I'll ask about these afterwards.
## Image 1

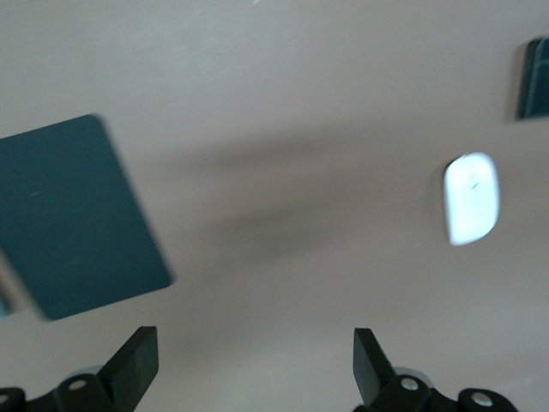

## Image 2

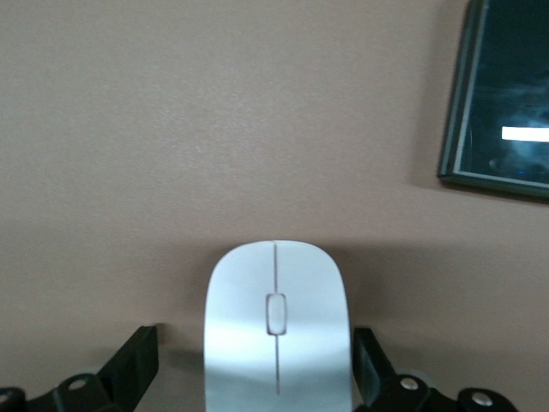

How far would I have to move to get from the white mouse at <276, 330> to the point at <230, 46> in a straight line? 5 inches
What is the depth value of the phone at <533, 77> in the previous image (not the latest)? 14 inches
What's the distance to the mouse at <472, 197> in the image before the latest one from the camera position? 16 inches
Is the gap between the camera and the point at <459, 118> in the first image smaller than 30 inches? yes
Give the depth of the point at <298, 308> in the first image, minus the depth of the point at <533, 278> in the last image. 12 inches
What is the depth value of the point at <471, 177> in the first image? 15 inches
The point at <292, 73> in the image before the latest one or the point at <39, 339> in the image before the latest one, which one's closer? the point at <292, 73> in the image before the latest one
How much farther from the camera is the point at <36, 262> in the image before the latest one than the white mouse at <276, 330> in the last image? 10 inches
